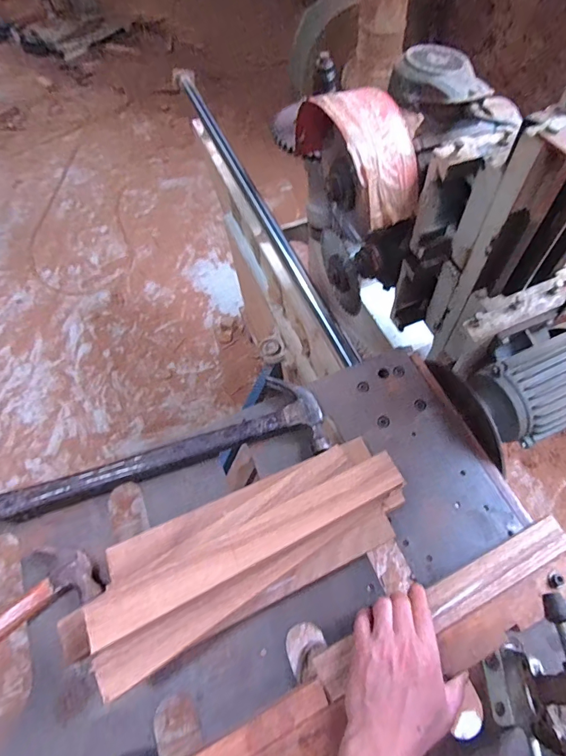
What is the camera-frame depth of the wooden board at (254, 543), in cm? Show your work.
Opposite edges: (85, 614), (386, 453)
Physical size parallel to the image plane ≈ 36.1 cm
Size in pixels = √((386 - 85)² + (614 - 453)²) = 341 px
Focal length ≈ 400 px
Depth = focal length · physical size / size in pixels = 400 · 36.1 / 341 = 42.3 cm
